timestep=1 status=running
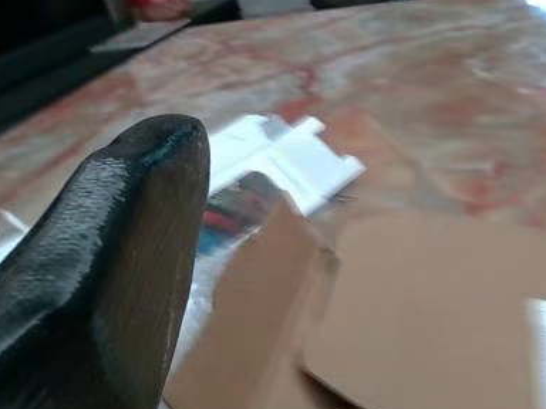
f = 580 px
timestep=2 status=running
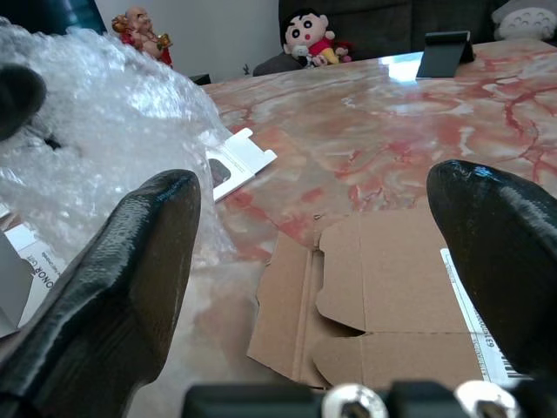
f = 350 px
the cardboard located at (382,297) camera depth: 20.2cm
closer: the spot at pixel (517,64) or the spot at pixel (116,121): the spot at pixel (116,121)
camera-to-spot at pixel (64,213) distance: 15.7cm
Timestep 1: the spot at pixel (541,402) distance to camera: 20.0cm
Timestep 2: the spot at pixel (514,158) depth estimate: 33.3cm
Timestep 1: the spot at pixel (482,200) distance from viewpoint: 34.7cm
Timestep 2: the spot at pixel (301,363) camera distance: 18.5cm
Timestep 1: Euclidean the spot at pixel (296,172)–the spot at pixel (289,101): 20.3cm
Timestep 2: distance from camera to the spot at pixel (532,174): 30.6cm
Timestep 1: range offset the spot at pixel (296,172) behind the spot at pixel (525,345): 16.7cm
